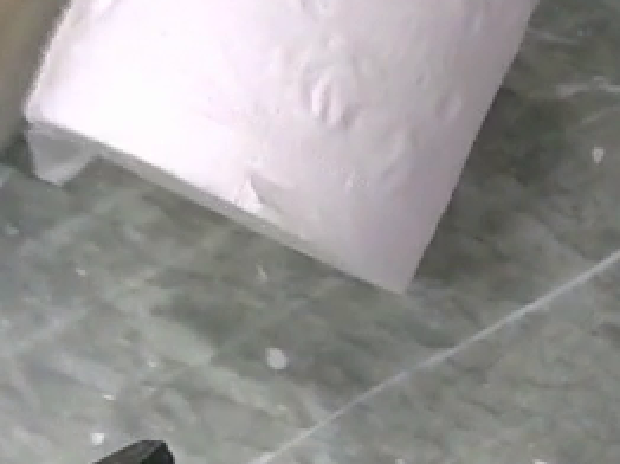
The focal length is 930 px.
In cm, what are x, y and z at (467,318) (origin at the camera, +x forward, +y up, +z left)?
(31.5, -2.9, -5.4)

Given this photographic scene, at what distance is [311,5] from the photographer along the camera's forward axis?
9.04 inches

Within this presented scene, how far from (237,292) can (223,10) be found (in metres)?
0.124

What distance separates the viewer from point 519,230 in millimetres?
316

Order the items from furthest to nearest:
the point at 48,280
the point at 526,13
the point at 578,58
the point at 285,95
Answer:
1. the point at 48,280
2. the point at 578,58
3. the point at 526,13
4. the point at 285,95

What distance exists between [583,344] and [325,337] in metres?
0.089

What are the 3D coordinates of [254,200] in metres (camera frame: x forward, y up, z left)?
(0.229, 0.007, 0.012)

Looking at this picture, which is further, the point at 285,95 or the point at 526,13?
the point at 526,13

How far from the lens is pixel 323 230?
23.5cm

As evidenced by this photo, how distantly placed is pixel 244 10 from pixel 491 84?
7.1cm

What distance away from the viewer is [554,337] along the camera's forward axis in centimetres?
30.8

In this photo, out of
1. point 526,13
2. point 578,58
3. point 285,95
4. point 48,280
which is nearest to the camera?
point 285,95

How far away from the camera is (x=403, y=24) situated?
234mm

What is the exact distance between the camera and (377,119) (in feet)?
0.767

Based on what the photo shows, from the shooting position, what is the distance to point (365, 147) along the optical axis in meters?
0.234

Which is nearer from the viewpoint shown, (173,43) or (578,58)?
(173,43)

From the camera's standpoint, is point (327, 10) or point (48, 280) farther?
point (48, 280)

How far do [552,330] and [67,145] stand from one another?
0.551 ft

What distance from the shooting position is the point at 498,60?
0.842ft

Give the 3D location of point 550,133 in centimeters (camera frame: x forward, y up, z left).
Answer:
(31.8, 3.4, -8.3)

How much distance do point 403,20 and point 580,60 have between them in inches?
4.39

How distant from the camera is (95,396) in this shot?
338 millimetres

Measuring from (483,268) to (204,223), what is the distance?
0.099 metres
